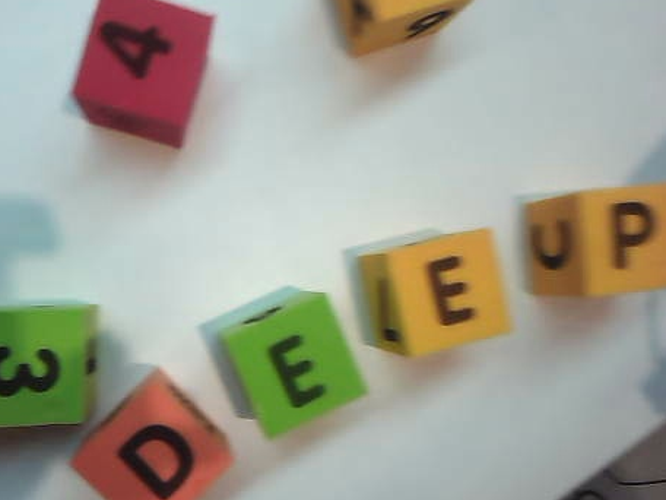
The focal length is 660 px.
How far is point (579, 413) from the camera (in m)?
0.361
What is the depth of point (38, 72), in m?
0.333
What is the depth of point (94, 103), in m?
0.288
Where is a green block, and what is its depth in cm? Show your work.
Pixel: (29, 357)
Endpoints: (29, 307), (29, 424)
Apparent size = 424 - 307 = 117 px
Real size ~ 5.0 cm
Depth = focal length * real size / apparent size = 660 * 5.0 / 117 = 28.2 cm
